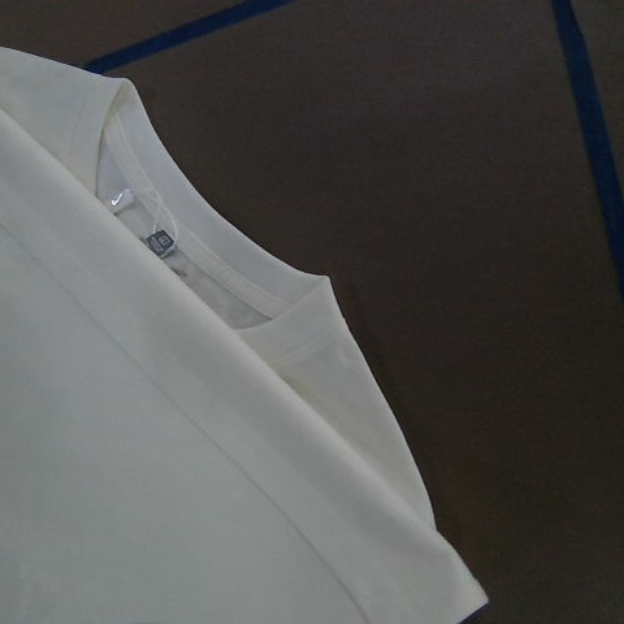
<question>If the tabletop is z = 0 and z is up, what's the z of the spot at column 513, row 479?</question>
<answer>0.0 cm</answer>
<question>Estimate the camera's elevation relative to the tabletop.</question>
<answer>29.6 cm</answer>
